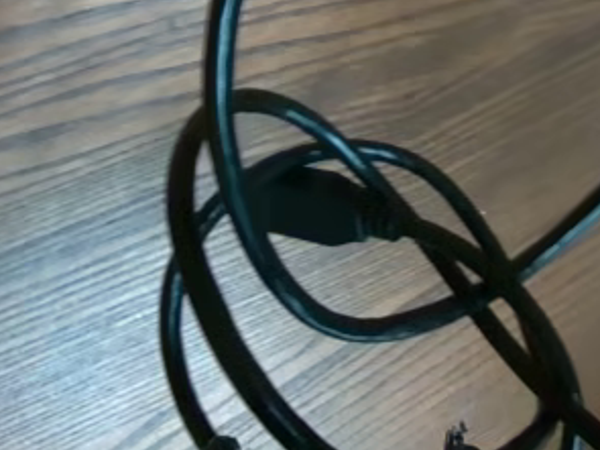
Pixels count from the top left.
<question>Can you see whether pixel (519, 416) or pixel (143, 257) is farther from the camera?</question>
<answer>pixel (519, 416)</answer>
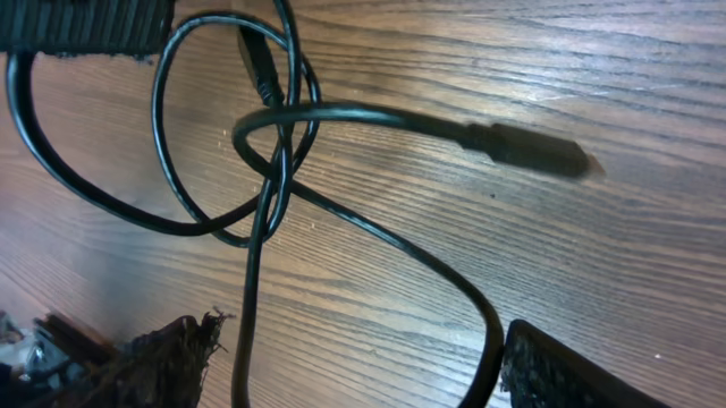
<question>Can you see whether pixel (152, 315) or pixel (477, 173) is farther from the camera?</question>
<answer>pixel (152, 315)</answer>
